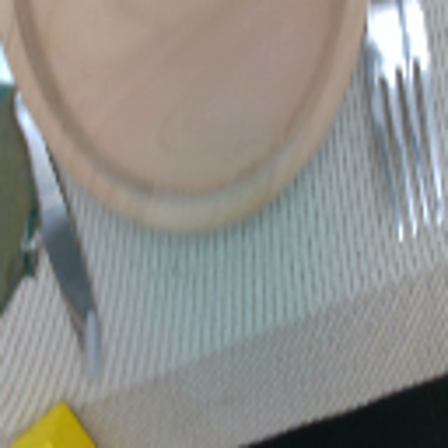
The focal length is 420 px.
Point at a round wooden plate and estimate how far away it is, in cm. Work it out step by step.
Pixel: (173, 113)
Edges: (36, 115), (334, 115)
Apparent size = 334 − 36 = 298 px
Actual size ≈ 11.1 cm
Distance = focal length × actual size ÷ apparent size = 420 × 11.1 ÷ 298 = 15.6 cm
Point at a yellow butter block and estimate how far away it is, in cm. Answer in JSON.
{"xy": [61, 428], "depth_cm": 19.9}
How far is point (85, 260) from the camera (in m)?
0.187
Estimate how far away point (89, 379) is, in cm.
20.3
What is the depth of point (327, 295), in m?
0.187
